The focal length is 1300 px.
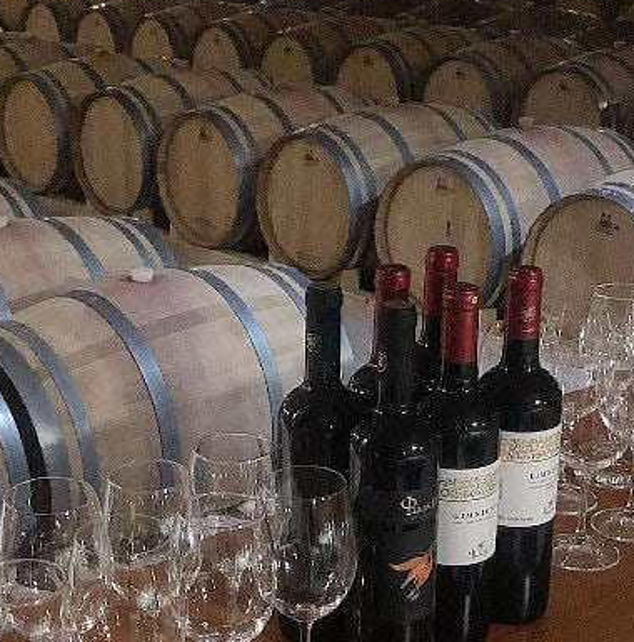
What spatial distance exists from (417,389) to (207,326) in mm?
779

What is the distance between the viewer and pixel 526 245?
3.61 metres

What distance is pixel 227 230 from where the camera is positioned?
16.0 ft

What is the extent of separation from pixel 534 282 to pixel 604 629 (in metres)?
0.45

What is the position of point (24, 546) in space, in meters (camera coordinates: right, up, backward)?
(-0.31, -0.24, -1.35)

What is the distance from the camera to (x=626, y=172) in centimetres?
359

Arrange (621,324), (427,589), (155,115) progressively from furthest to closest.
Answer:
(155,115)
(621,324)
(427,589)

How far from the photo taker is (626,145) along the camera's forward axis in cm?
418

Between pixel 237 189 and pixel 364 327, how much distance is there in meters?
2.42

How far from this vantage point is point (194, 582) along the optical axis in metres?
1.34

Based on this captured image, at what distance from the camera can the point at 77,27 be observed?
804 centimetres

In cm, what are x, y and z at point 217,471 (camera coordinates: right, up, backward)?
(-11, -17, -148)

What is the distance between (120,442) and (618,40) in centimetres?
485

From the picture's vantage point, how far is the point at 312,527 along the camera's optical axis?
137cm

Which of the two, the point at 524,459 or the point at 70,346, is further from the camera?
the point at 70,346

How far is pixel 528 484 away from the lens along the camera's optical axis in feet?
5.17

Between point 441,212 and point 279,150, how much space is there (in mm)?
783

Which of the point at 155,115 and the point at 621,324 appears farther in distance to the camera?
the point at 155,115

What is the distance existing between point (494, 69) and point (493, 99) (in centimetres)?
13

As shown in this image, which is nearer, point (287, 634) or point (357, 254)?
point (287, 634)

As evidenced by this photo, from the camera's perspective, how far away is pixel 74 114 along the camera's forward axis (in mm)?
5377

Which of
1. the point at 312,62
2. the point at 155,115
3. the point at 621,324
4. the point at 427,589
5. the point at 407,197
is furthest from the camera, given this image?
the point at 312,62

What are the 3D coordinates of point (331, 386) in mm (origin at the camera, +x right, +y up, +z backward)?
(17, -79, -1595)
